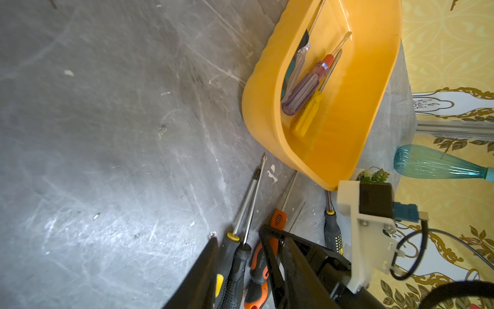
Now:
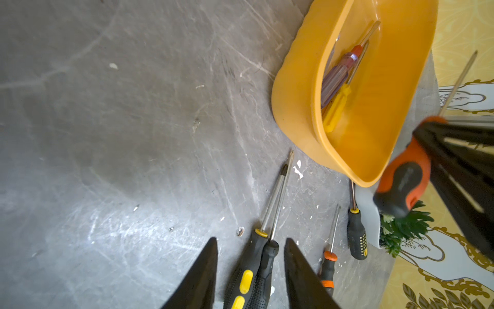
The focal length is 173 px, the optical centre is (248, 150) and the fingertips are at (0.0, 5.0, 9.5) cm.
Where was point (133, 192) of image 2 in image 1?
[93, 201]
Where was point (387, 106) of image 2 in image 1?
[356, 113]
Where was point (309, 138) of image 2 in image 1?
[277, 145]
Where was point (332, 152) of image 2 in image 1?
[296, 159]
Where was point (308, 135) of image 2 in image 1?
[275, 143]
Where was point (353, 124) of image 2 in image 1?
[325, 130]
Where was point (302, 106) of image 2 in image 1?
[265, 115]
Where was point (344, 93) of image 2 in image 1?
[316, 99]
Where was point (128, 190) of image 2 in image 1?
[87, 199]
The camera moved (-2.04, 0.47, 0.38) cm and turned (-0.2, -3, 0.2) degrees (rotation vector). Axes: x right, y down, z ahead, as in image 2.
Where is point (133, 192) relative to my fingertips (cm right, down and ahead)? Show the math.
Same point in image 1: (93, 201)
Lens distortion: small
With the camera's turn undone = (93, 201) rotated by (0.2, 3, -0.2) degrees = (109, 199)
Parallax in x = 109 - 133 = -24 px
Pixels from centre = 109 - 248 = -139 px
Depth = (focal length · move right - pixels from centre · move ahead) / parallax = (173 · (-2.04) - (-139) · 0.38) / (-24) = (-352.92 - (-52.82)) / (-24) = -300.1 / (-24) = 12.5 cm
Right of the camera = (x - centre x) · depth / focal length = (133 - 248) · 12.5 / 173 = -8.3 cm
Down from the camera = (y - centre y) · depth / focal length = (192 - 150) · 12.5 / 173 = 3.0 cm
Offset = (right, down, depth) - fingertips = (-8.3, 3.0, 12.5) - (0.0, 5.0, 9.5) = (-8.3, -2.0, 3.0) cm
Would closing now pinch that exact spot? no
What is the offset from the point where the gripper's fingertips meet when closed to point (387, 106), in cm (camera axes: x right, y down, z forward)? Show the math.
Same point in image 1: (356, 113)
Lens distortion: small
With the camera's turn undone = (356, 113) rotated by (0.2, 3, -0.2) degrees = (369, 111)
Parallax in x = 369 - 387 = -18 px
Pixels from centre = 369 - 248 = 121 px
Depth = (focal length · move right - pixels from centre · move ahead) / parallax = (173 · (-2.04) - 121 · 0.38) / (-18) = (-352.92 - 45.98) / (-18) = -398.9 / (-18) = 22.2 cm
Right of the camera ≈ 17.9 cm
Down from the camera ≈ -5.3 cm
Offset = (right, down, depth) - fingertips = (17.9, -5.3, 22.2) - (0.0, 5.0, 9.5) = (17.9, -10.3, 12.7) cm
Would closing now pinch that exact spot? no
